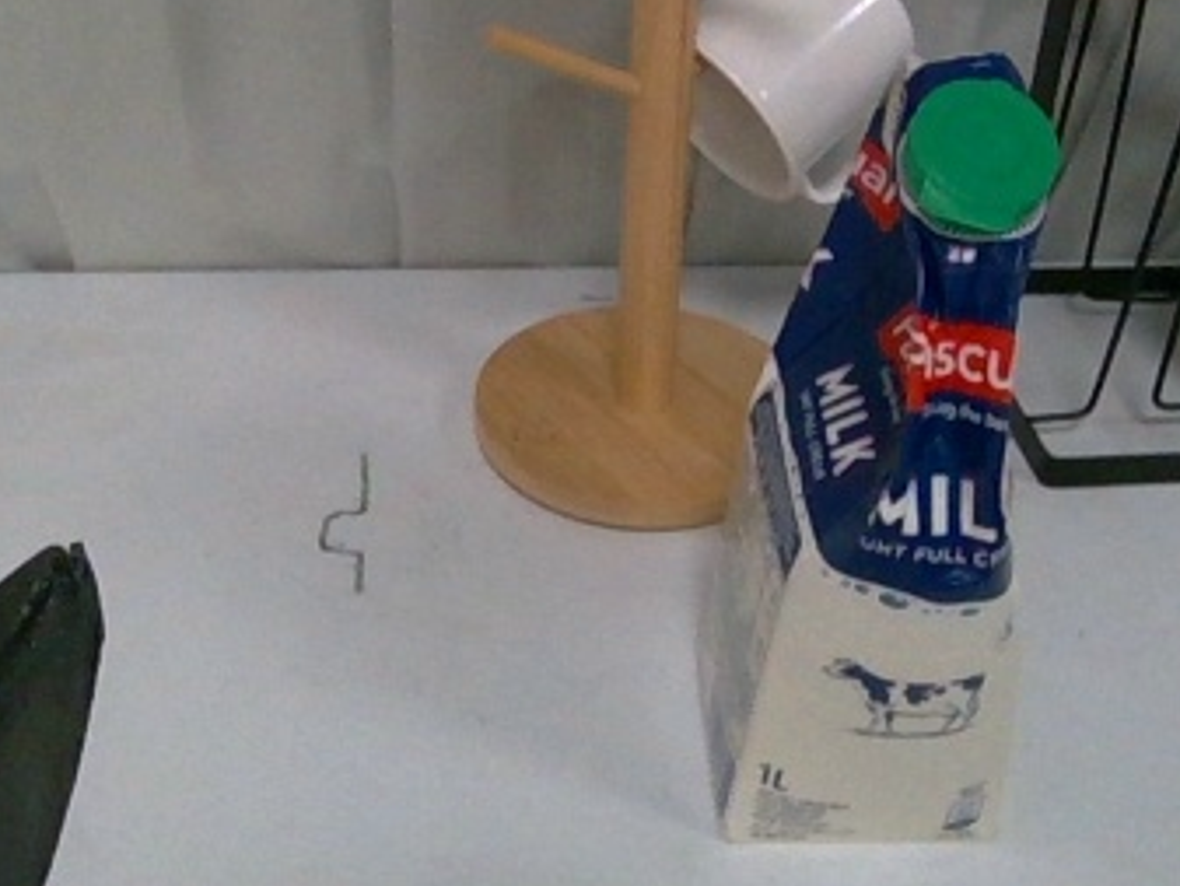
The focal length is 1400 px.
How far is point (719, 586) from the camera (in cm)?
43.6
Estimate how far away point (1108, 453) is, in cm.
50.5
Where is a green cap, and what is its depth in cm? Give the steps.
Position in the image: (982, 155)
Endpoints: (912, 123), (1047, 191)
Size in pixels = sqrt((1047 - 912)^2 + (191 - 123)^2) = 151 px
Actual size ≈ 2.9 cm
Distance from the camera = focal length * actual size / size in pixels = 1400 * 2.9 / 151 = 26.9 cm
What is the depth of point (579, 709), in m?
0.41
